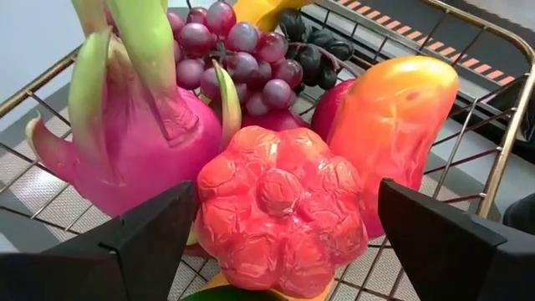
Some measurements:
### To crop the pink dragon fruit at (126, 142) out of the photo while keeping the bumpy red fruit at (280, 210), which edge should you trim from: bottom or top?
top

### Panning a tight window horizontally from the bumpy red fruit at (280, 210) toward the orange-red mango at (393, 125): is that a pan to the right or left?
right

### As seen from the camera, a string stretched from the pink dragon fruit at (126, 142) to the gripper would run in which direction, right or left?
right

